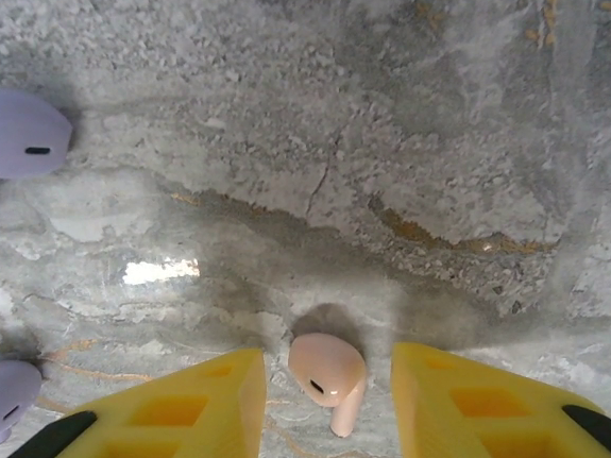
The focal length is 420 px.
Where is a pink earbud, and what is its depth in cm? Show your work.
Position in the image: (327, 367)
Opposite edges: (309, 396), (361, 358)
Apparent span = sqrt((361 - 309)^2 + (396 - 358)^2) = 64 px
Physical span: about 1.5 cm
Depth = focal length * physical span / apparent span = 420 * 1.5 / 64 = 9.8 cm
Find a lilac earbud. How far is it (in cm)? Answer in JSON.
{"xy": [26, 133], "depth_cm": 6.9}
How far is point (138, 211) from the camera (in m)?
0.084
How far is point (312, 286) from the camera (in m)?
0.091
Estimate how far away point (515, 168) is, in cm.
7.8
